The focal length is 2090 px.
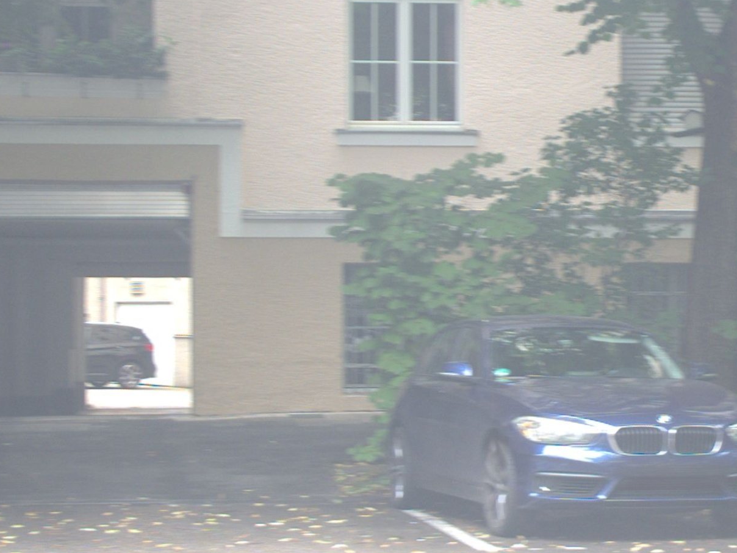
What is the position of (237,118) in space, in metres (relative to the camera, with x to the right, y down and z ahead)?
(-1.45, -1.73, 23.22)

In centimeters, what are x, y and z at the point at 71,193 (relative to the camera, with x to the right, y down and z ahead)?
(-327, -91, 2321)

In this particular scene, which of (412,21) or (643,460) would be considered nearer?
(643,460)

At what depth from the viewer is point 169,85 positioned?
75.9 feet

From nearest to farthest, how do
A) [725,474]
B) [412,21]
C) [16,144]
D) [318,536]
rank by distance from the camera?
[725,474], [318,536], [16,144], [412,21]

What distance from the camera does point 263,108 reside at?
23.3 metres

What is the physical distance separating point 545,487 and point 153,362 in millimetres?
38900

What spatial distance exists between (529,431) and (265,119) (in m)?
11.1

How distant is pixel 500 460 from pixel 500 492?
250 mm

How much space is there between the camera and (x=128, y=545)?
12570 millimetres

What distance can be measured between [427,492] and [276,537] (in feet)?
8.07

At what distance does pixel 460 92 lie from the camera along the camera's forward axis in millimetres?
26544

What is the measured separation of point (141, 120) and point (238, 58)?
1.27 metres

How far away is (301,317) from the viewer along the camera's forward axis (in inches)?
913

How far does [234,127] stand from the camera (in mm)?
23140

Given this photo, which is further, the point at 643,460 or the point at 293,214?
the point at 293,214

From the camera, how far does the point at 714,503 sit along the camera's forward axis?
12430mm

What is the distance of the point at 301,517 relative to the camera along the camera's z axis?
1493cm

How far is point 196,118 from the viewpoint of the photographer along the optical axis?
914 inches

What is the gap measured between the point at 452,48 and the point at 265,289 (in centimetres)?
507

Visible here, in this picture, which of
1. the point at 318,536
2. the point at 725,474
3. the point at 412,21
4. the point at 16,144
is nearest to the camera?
the point at 725,474

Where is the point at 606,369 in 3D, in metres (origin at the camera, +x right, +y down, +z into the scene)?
(1.71, 0.66, 15.00)

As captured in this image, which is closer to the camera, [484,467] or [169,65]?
[484,467]
